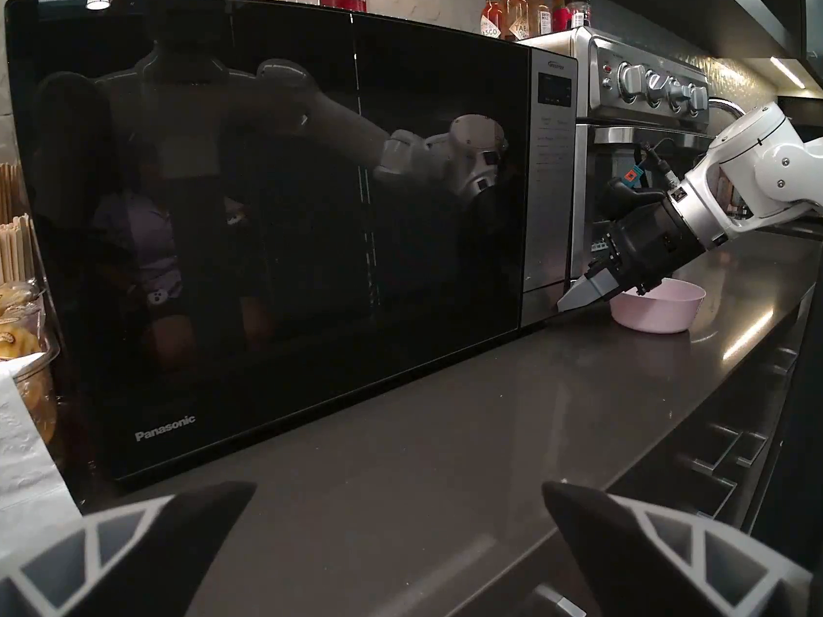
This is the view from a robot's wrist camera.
In camera terms, the target is the microwave located at (293,207): what left/right, up/down and forward/back move should the small pale pink round bowl located at (666,308) make to get there?
(A) left: 386 millimetres, then up: 44 millimetres, then back: 205 millimetres
(B) right: 386 millimetres, then up: 44 millimetres, then back: 205 millimetres
(C) right: 386 millimetres, then down: 44 millimetres, then back: 205 millimetres
(D) left: 386 millimetres, then down: 44 millimetres, then back: 205 millimetres
(A)
Hey, can you tell me if the microwave located at (293,207) is narrower than 190 millimetres?
(A) No
(B) Yes
(A)
